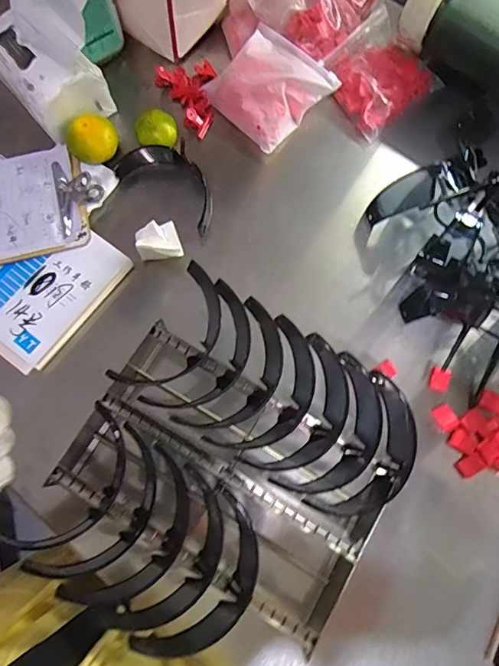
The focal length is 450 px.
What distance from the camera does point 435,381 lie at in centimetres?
53.4

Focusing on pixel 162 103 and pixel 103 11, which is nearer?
pixel 103 11

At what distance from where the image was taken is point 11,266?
1.798ft

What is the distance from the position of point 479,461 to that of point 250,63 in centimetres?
58.2

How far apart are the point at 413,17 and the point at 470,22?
67 mm

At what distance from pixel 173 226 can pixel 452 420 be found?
41.2cm

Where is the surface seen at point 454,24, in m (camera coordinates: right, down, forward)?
(0.248, -0.373, 0.544)

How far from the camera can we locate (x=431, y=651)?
18.45 inches

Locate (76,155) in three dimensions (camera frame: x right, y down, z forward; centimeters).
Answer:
(-22.3, -22.9, 58.1)

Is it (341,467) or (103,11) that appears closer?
(341,467)

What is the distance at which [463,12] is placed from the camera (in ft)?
1.77

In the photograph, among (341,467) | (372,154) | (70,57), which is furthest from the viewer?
(372,154)

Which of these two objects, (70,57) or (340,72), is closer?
(70,57)

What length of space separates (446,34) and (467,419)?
0.47m

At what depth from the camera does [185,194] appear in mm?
591

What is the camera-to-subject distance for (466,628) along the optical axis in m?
0.47

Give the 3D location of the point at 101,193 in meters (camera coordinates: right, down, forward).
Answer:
(-0.193, -0.182, 0.587)

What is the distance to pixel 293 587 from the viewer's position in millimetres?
484

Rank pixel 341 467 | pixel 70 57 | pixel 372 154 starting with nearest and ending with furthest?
pixel 341 467 → pixel 70 57 → pixel 372 154

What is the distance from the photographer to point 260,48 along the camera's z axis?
61.5 cm

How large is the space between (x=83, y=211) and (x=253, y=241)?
221 millimetres

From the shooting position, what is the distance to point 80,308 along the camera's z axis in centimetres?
54.5
